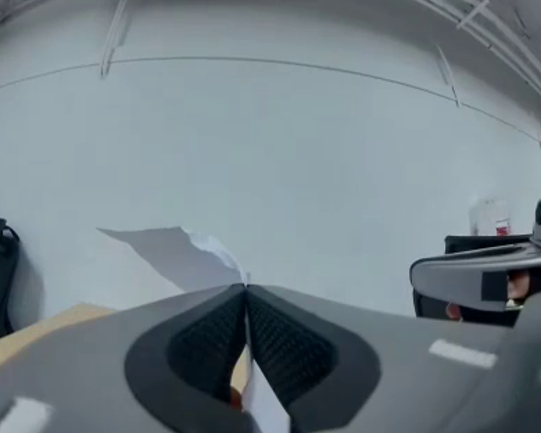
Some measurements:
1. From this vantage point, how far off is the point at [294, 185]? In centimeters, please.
Looks like 103.9 centimeters.
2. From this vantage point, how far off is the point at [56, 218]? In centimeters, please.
Looks like 82.0 centimeters.
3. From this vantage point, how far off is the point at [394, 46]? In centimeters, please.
Looks like 123.1 centimeters.
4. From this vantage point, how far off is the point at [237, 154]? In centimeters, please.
Looks like 99.7 centimeters.
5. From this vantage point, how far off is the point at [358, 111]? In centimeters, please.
Looks like 112.3 centimeters.
